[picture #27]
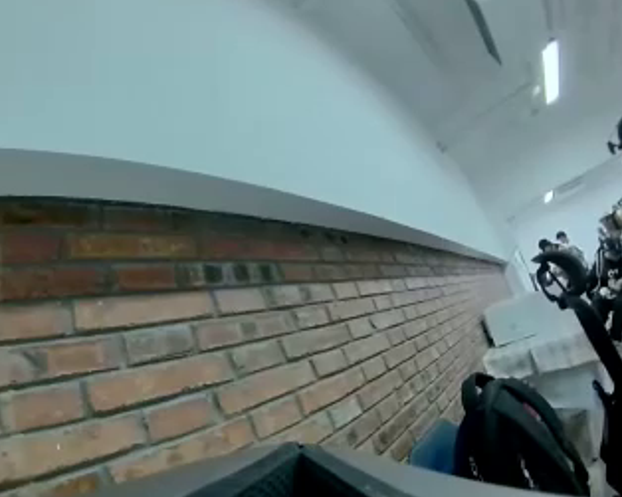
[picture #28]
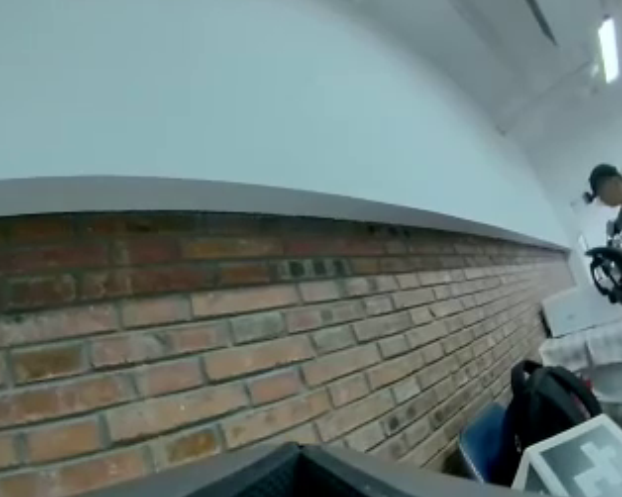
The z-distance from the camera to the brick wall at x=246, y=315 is 0.6 meters.
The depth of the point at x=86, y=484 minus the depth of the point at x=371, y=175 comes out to -0.5 meters.
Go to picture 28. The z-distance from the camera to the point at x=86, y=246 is 0.4 meters.
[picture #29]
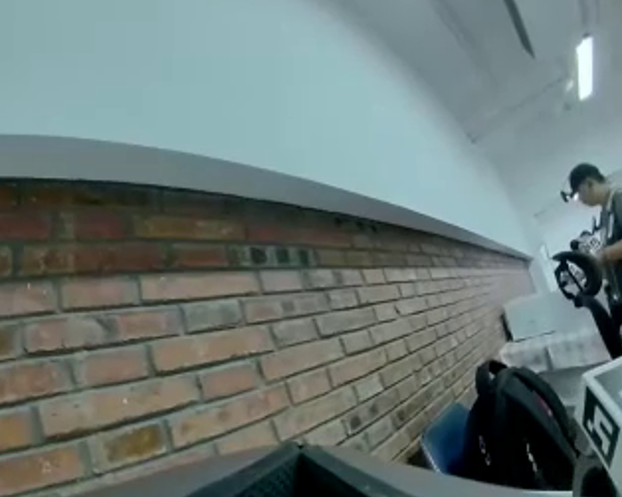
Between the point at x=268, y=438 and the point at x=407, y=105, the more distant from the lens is the point at x=407, y=105.
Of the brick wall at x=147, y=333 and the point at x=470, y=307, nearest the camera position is the brick wall at x=147, y=333.
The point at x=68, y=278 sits 0.4 meters from the camera.
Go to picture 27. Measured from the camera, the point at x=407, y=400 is 0.8 meters away.
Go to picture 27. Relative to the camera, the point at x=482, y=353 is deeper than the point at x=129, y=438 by 1.2 meters.
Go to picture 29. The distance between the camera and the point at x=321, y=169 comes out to 0.7 meters.
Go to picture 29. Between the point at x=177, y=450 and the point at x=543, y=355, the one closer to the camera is the point at x=177, y=450.
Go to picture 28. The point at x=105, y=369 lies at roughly 0.4 meters from the camera.
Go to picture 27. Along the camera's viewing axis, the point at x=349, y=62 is 1.8 meters out.
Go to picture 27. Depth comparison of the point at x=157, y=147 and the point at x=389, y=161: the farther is the point at x=389, y=161.
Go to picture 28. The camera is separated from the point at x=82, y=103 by 0.4 meters.
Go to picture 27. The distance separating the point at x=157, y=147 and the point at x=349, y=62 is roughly 1.8 meters.
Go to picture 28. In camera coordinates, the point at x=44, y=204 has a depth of 0.4 meters.
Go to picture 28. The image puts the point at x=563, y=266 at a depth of 3.0 meters.
